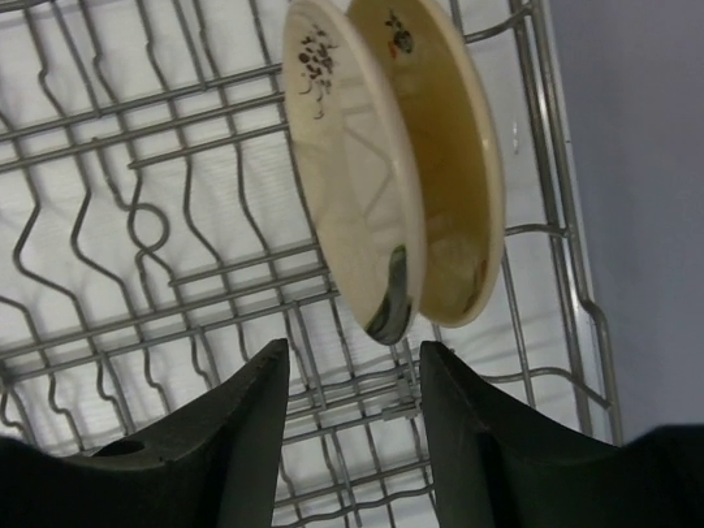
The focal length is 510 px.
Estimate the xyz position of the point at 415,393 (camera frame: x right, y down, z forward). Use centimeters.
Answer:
(4.0, 8.2, 32.2)

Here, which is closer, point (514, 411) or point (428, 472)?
point (514, 411)

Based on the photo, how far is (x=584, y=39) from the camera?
0.286 metres

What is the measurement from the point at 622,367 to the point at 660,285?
0.075 meters

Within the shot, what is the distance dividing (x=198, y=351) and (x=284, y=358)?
0.194m

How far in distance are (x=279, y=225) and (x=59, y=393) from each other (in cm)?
16.7

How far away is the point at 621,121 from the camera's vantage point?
11.05 inches

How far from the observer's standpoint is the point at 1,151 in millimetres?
281

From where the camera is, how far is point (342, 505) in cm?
33.3

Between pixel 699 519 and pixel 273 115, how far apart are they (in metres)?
0.285

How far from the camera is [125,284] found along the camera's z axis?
299mm

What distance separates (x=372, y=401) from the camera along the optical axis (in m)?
0.322

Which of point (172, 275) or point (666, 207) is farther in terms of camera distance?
point (172, 275)

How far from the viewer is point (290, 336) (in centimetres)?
31.0

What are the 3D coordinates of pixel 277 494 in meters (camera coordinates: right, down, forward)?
(-0.048, 0.150, 0.328)

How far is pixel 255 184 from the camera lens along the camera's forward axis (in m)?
0.296

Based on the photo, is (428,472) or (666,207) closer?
(666,207)
